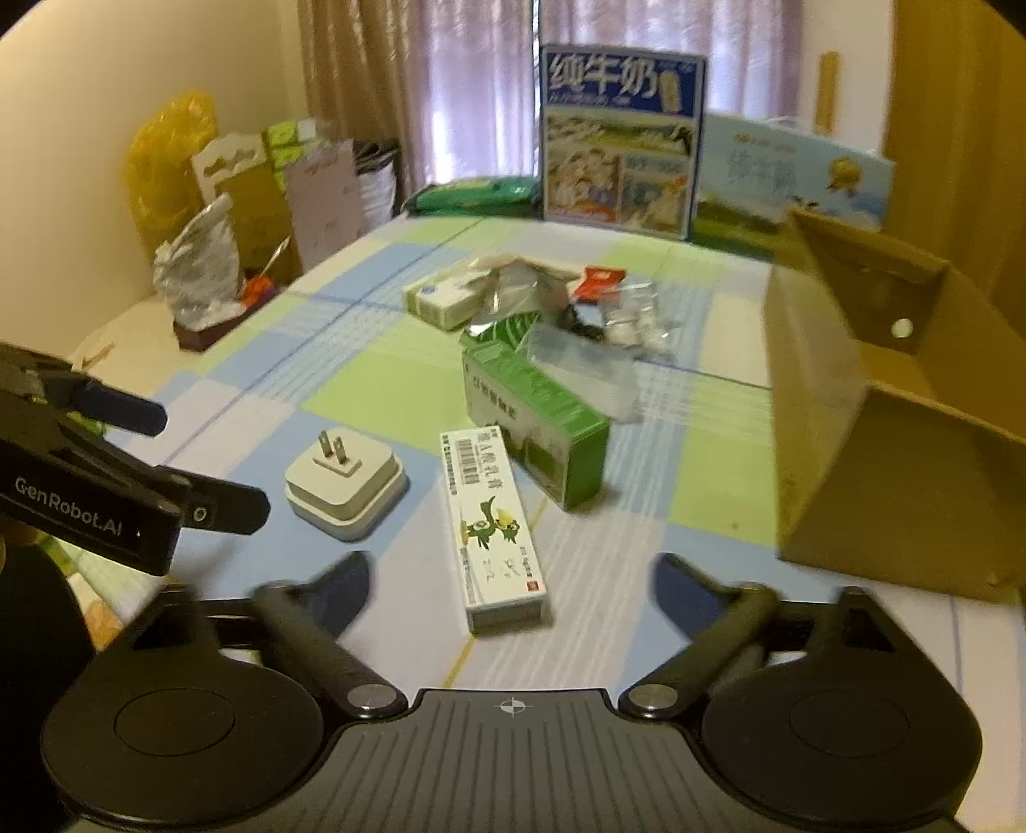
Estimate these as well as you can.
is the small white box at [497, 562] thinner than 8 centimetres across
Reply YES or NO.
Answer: YES
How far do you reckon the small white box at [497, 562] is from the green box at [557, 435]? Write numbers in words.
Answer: eight centimetres
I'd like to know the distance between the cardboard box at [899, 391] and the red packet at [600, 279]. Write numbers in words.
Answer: thirty-six centimetres
